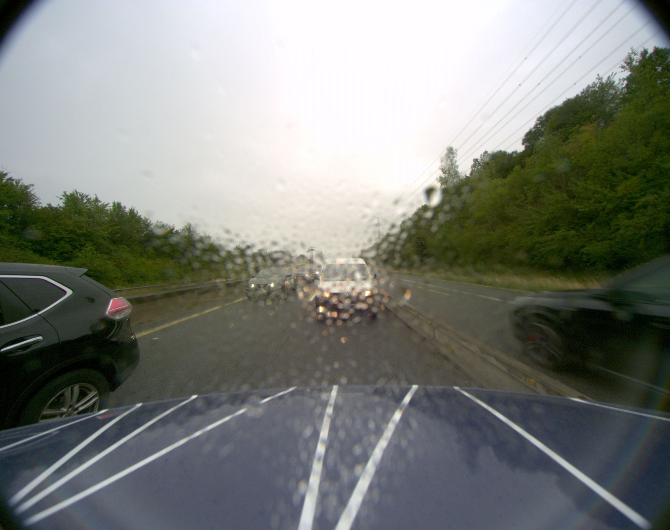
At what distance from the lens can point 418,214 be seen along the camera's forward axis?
53521 millimetres

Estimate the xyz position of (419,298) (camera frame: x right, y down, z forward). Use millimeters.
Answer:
(3806, 1403, 10710)

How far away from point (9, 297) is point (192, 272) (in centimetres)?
5559

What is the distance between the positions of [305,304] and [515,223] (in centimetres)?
1793

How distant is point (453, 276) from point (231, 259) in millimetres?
66637

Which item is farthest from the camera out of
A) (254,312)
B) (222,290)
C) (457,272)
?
(457,272)

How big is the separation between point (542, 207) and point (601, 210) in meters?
7.18

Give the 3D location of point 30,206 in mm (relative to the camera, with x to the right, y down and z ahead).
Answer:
(-36560, -7276, 28167)

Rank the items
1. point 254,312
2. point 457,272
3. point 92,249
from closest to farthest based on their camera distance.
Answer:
point 254,312 < point 457,272 < point 92,249

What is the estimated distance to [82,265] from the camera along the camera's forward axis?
26227 millimetres

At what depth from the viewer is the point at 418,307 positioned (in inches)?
339

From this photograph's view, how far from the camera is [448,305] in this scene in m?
8.94

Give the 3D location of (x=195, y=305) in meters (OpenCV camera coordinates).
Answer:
(-5.95, 1.61, 9.96)

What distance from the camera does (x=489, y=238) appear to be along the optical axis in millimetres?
19013

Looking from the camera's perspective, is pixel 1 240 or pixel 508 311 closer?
pixel 508 311

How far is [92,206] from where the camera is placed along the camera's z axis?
1413 inches

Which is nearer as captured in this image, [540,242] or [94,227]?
[540,242]

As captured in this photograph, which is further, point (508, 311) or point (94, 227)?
point (94, 227)

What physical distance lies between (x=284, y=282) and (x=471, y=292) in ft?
31.9

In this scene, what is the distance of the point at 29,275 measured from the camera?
21.1m

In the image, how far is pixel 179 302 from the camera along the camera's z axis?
911 centimetres

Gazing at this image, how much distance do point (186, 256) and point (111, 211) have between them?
639 inches

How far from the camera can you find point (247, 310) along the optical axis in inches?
370
